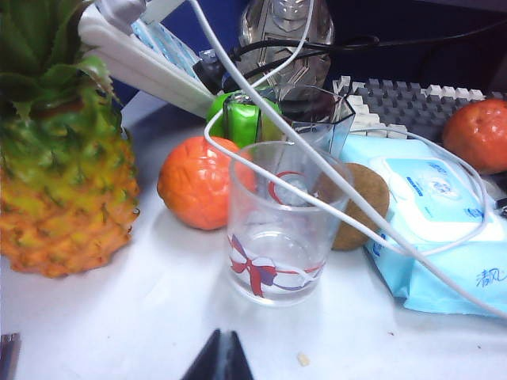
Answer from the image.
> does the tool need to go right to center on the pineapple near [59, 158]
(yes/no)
No
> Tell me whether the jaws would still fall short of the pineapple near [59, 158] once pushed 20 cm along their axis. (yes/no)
No
